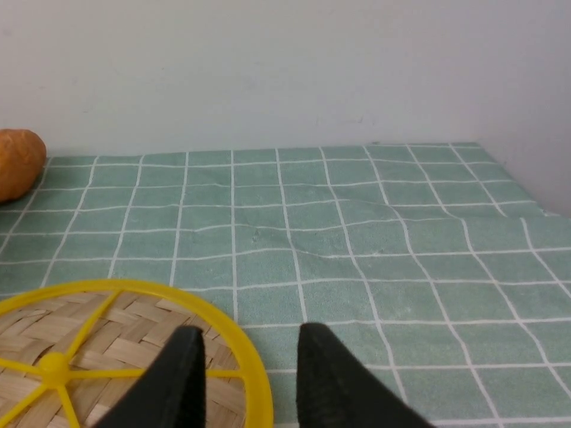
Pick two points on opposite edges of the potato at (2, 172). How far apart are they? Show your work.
Actual size ≈ 6.8 cm
Opposite edges: (2, 129), (2, 203)
Size in the image = 203 - 129 = 74 px
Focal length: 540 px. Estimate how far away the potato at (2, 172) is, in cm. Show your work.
Distance = focal length * actual size / size in the image = 540 * 6.8 / 74 = 49.6 cm
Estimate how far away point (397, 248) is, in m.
0.423
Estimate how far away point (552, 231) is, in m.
0.431
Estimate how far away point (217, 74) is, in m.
0.534
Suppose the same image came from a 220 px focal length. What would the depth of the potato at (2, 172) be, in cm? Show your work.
Distance = focal length * actual size / size in the image = 220 * 6.8 / 74 = 20.2 cm
